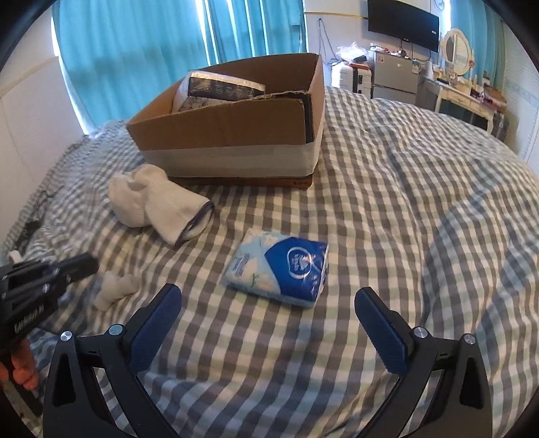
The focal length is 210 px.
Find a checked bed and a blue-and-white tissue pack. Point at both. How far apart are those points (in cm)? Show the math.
Checked bed: at (404, 209), depth ~ 19.9 cm
Blue-and-white tissue pack: at (279, 268), depth ~ 15.1 cm
Gap across the image ~ 15.3 cm
Depth gap = 19.9 - 15.1 = 4.8 cm
Total distance = sqrt(gap across the image**2 + depth gap**2) = sqrt(15.3**2 + 4.8**2) = 16.0 cm
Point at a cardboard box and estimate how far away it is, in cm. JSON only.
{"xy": [232, 142], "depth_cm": 18.1}
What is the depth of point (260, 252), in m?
0.161
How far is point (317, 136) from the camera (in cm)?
18.9
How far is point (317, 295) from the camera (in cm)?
14.3
